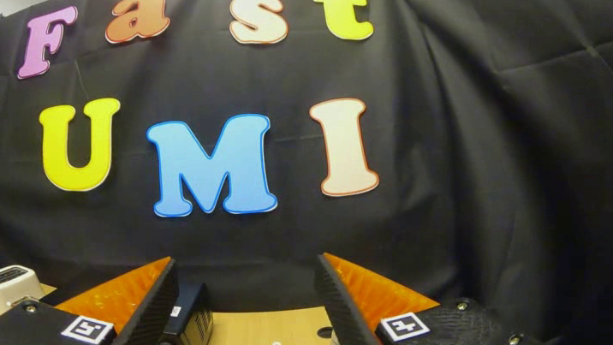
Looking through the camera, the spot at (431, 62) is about 32.7 inches away.
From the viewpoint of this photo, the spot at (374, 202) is 30.7 inches away.
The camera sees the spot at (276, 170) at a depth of 28.9 inches.
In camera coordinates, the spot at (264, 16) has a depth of 29.0 inches.
